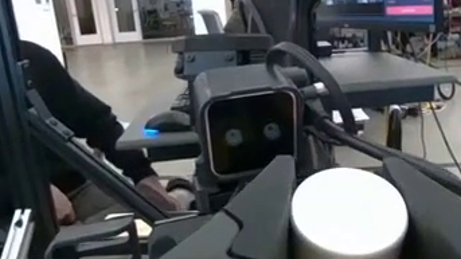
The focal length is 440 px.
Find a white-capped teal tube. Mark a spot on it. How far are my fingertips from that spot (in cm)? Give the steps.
Where the fingertips would meet: at (339, 174), depth ≈ 10.9 cm
White-capped teal tube: at (348, 211), depth ≈ 8.4 cm
Ahead = object depth − fingertip depth = 8.4 − 10.9 = -2.5 cm
Right of the fingertips ≈ -0.1 cm
Down from the fingertips ≈ 0.3 cm
Straight-line distance = √(ahead² + right² + down²) = √((-2.5)² + (-0.1)² + 0.3²) = 2.5 cm
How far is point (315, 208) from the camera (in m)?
0.084
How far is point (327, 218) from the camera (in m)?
0.082
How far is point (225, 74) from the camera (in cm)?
22.1
